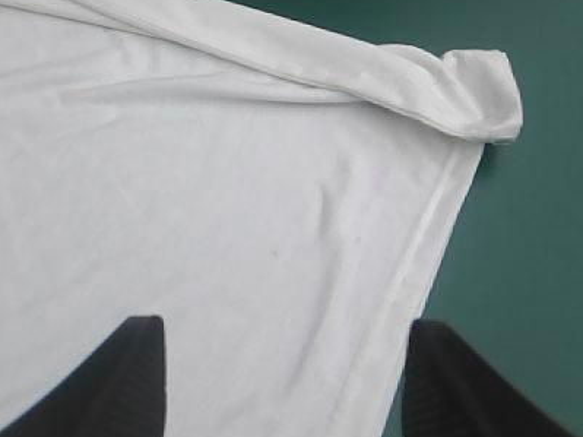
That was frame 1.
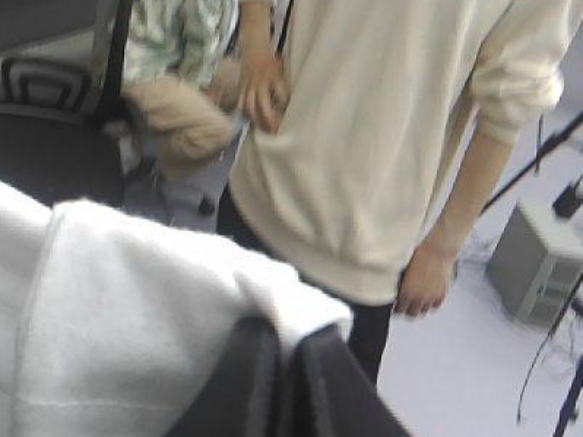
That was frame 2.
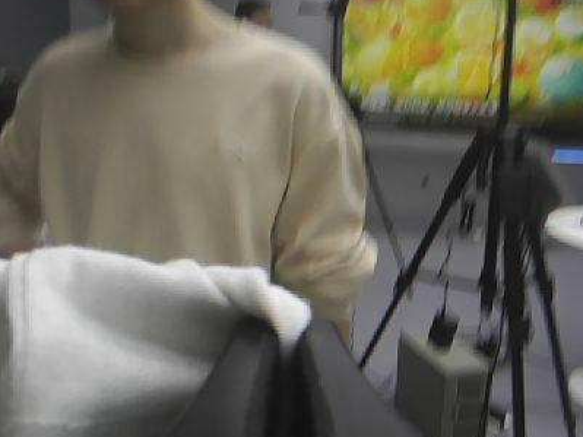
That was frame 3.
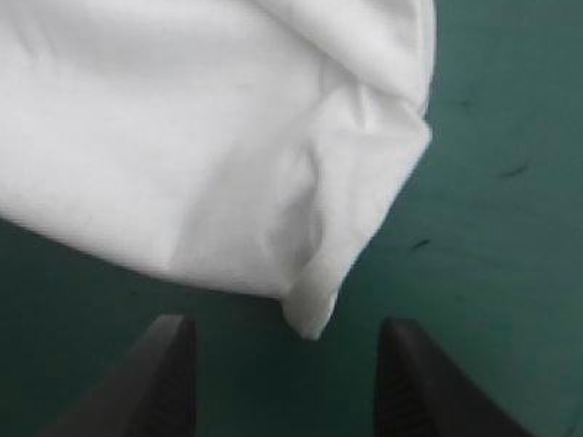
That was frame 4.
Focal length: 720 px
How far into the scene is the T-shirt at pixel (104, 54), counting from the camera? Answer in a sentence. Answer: The T-shirt at pixel (104, 54) sits 20 cm from the camera.
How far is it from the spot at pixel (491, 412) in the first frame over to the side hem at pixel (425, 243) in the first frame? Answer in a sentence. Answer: The actual distance between the spot at pixel (491, 412) in the first frame and the side hem at pixel (425, 243) in the first frame is close to 34 cm.
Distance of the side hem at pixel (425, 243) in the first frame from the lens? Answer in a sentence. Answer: From where the picture was taken, the side hem at pixel (425, 243) in the first frame is about 43 cm away.
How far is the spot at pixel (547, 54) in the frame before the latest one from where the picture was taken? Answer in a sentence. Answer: Looking through the camera, the spot at pixel (547, 54) in the frame before the latest one is about 428 cm away.
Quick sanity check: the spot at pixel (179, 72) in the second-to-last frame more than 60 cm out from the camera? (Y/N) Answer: Y
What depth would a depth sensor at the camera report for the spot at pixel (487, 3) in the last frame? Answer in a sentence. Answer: The spot at pixel (487, 3) in the last frame appears at a camera distance of 20 cm.
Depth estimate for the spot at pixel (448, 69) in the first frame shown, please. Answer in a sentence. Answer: The distance between the lens and the spot at pixel (448, 69) in the first frame shown is 47 cm.
